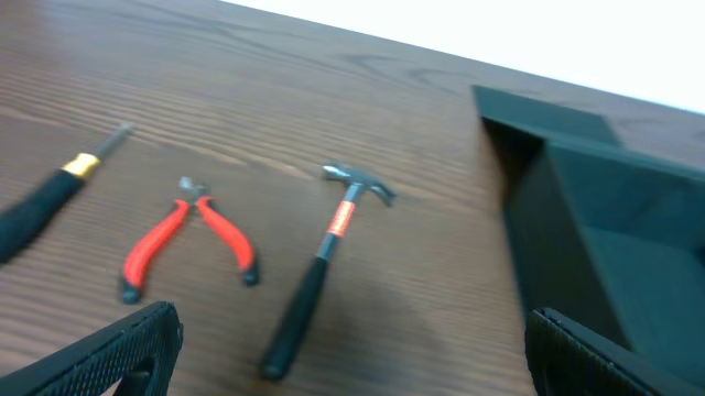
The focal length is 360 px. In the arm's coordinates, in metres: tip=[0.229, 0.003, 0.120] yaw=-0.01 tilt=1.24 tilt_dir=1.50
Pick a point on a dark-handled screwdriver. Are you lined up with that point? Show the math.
Dark-handled screwdriver: pixel (25, 219)
Going straight down, the gripper lands: below the picture
Gap right in the picture ≈ -0.191 m
Gap up in the picture ≈ 0.105 m
Picture right, in the arm's axes = (cos(yaw), sin(yaw)) = (cos(-0.01), sin(-0.01)) = (1.000, -0.010)
Picture up, in the arm's axes = (-sin(yaw), cos(yaw)) = (0.010, 1.000)
Move = gap right × picture right + gap up × picture up = -0.191 × (1.000, -0.010) + 0.105 × (0.010, 1.000) = (-0.190, 0.107) m
Goal = tip + move = (0.229, 0.003) + (-0.190, 0.107) = (0.039, 0.110) m
Length of the move = √((-0.190)² + 0.107²) = 0.218 m
Lined up (within 0.02 m)? 0.218 ≥ 0.02, so no
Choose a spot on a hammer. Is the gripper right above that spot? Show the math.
Hammer: pixel (360, 182)
Going straight down, the gripper lands: below the picture
Gap right in the picture ≈ 0.028 m
Gap up in the picture ≈ 0.189 m
Picture right, in the arm's axes = (cos(yaw), sin(yaw)) = (cos(-0.01), sin(-0.01)) = (1.000, -0.010)
Picture up, in the arm's axes = (-sin(yaw), cos(yaw)) = (0.010, 1.000)
Move = gap right × picture right + gap up × picture up = 0.028 × (1.000, -0.010) + 0.189 × (0.010, 1.000) = (0.030, 0.189) m
Goal = tip + move = (0.229, 0.003) + (0.030, 0.189) = (0.259, 0.192) m
Length of the move = √(0.030² + 0.189²) = 0.191 m
Lined up (within 0.02 m)? 0.191 ≥ 0.02, so no
